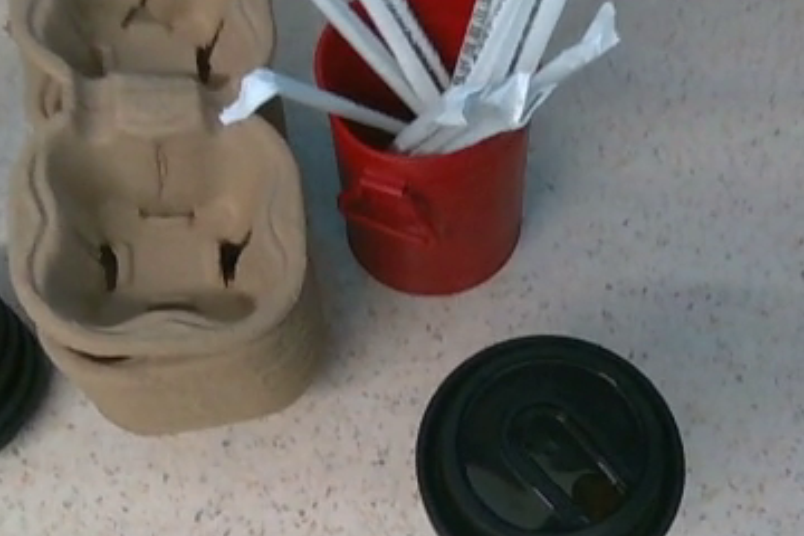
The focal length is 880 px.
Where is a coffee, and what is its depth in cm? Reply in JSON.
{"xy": [550, 463], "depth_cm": 28.3}
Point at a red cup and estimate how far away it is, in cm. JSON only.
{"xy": [432, 195], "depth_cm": 36.2}
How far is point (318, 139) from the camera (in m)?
0.49
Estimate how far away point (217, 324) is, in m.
0.32
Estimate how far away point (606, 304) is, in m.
0.44
